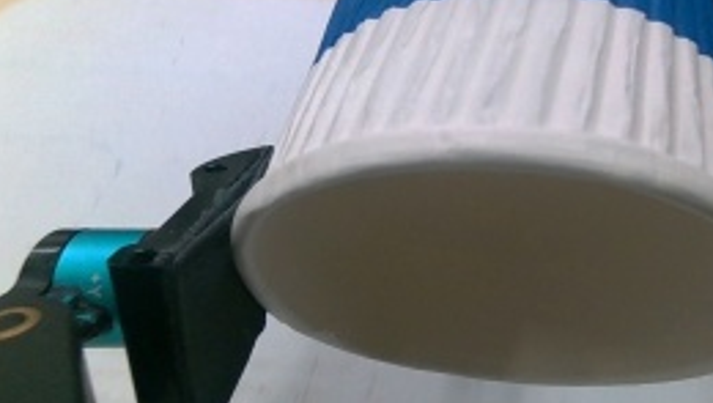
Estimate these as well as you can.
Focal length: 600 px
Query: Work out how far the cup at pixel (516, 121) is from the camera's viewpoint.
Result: About 47 mm.
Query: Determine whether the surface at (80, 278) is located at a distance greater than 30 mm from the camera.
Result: Yes.
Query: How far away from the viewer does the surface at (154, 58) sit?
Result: About 417 mm.
